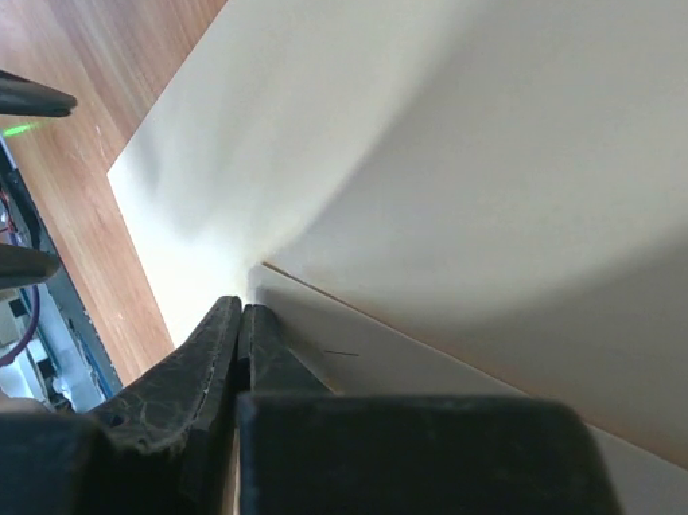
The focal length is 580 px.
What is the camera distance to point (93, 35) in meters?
0.18

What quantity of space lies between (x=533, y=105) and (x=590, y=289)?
2.3cm

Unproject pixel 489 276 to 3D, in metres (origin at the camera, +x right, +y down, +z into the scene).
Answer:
(0.020, 0.003, 0.086)

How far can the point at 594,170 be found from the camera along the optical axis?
67 millimetres

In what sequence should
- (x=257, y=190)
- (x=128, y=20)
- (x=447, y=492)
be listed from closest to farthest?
(x=447, y=492)
(x=257, y=190)
(x=128, y=20)

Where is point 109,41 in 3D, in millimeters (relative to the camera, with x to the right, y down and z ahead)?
(-72, -67, 168)

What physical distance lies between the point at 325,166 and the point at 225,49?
3.6cm

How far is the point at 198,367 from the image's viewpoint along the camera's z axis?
0.311 feet

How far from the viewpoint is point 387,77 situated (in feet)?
0.28

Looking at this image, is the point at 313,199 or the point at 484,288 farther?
the point at 313,199

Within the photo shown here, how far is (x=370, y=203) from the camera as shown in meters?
0.10

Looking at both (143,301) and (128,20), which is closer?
(128,20)

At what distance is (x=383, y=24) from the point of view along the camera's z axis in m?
0.08

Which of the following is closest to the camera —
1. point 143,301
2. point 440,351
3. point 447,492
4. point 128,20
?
point 447,492

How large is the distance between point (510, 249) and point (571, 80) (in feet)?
0.08

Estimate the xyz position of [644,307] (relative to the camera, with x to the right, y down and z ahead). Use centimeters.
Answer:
(3.3, 0.6, 7.0)

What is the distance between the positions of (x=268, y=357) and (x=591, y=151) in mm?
61

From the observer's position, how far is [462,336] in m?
0.10

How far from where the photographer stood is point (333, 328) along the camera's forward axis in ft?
0.41

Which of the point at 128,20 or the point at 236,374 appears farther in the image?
the point at 128,20

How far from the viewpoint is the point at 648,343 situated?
7.1 centimetres

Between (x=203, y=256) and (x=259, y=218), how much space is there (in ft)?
0.14

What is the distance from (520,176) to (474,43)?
17 millimetres
